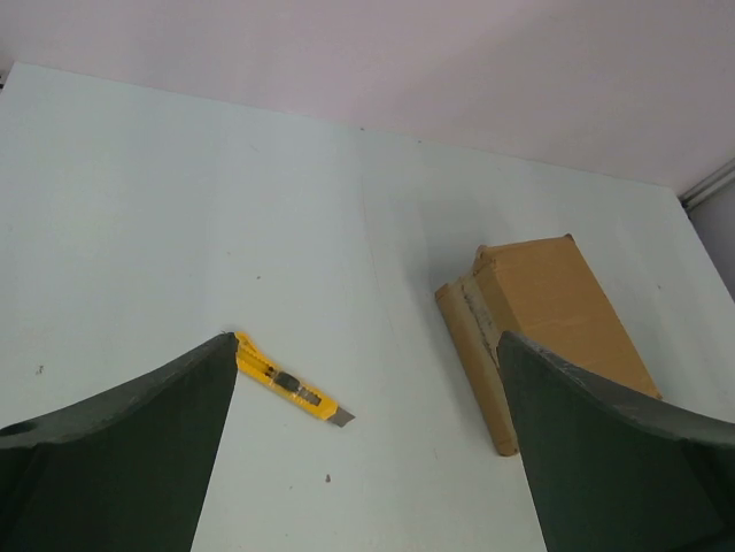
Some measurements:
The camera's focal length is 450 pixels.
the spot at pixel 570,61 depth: 56.4 cm
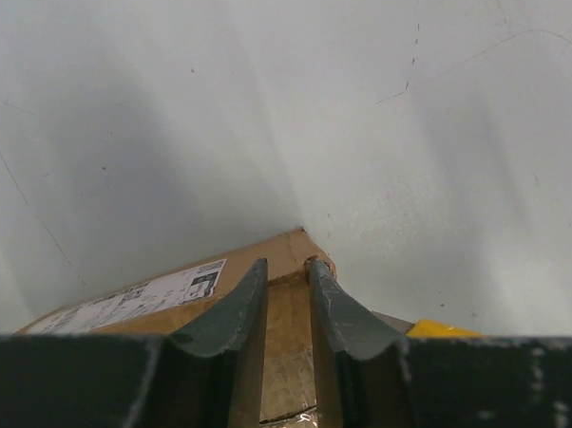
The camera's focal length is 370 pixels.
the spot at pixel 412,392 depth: 3.3 cm
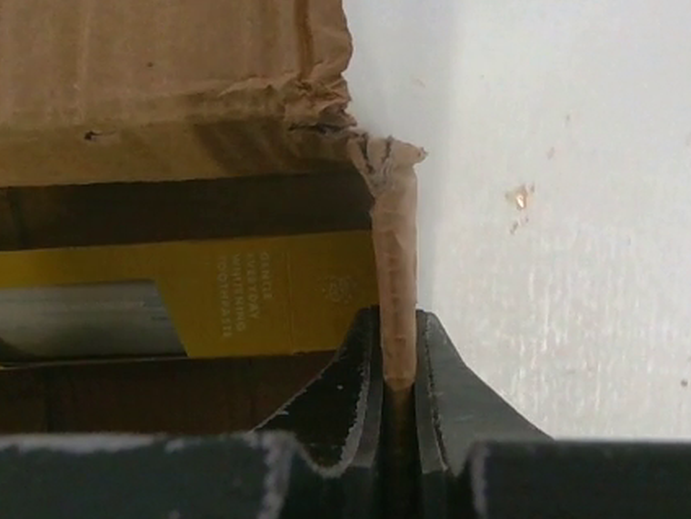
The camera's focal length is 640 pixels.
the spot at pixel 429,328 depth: 12.8 cm
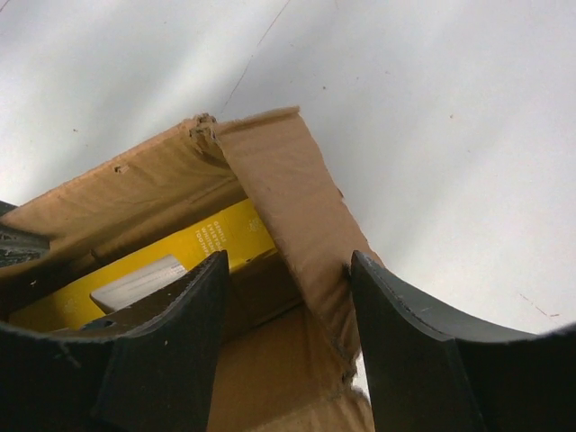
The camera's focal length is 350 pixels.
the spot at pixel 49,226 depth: 15.0 cm
